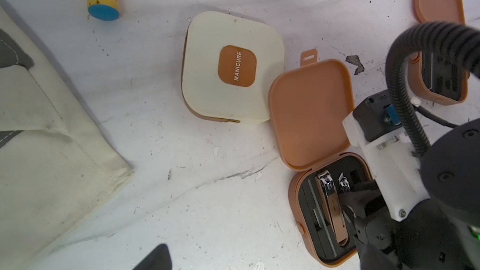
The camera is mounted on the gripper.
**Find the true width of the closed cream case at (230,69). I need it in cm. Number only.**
10.3

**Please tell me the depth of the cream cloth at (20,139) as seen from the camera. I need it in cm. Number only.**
19.7

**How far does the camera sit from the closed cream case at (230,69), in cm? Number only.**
24.1

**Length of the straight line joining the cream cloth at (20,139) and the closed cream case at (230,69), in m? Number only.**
0.193

